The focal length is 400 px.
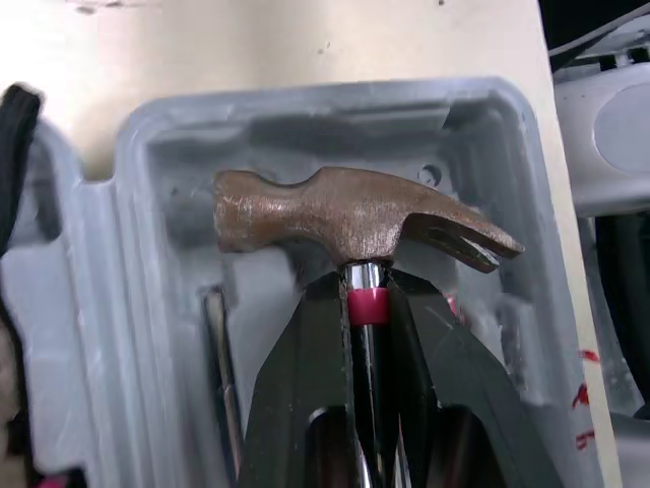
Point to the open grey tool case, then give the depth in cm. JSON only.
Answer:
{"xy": [151, 203], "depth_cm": 9.8}

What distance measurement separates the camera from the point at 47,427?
91mm

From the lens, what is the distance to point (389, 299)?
0.301 ft

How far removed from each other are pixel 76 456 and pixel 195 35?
0.389ft

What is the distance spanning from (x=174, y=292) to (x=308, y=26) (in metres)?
0.09

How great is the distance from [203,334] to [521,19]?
152mm

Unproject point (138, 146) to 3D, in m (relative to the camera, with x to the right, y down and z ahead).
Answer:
(-0.046, -0.024, 0.096)

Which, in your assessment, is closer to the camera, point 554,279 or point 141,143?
point 141,143

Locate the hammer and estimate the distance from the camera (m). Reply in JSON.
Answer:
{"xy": [346, 212], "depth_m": 0.095}

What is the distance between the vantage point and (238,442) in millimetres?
101

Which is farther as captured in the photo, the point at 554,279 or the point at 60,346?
the point at 554,279

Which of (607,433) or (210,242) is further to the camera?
(607,433)

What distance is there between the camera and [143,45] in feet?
0.39

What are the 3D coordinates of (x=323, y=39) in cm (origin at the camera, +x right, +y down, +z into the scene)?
(-0.1, -6.7, 13.0)

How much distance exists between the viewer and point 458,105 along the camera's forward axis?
11.5 cm

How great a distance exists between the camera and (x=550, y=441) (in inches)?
4.57

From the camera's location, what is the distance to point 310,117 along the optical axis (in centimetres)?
10.7

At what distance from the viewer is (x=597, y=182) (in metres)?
0.26

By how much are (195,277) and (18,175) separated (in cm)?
4.6
